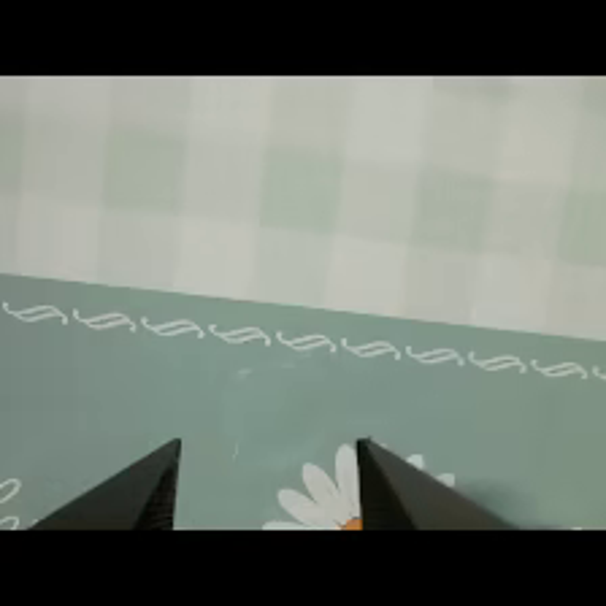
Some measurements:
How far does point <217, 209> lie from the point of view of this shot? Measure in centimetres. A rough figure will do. 33
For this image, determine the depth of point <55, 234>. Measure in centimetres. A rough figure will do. 33
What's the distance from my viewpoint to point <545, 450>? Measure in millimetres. 362
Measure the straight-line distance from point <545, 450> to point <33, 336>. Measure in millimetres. 296
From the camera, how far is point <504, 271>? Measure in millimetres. 346
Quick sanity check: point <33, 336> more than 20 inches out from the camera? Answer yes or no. No
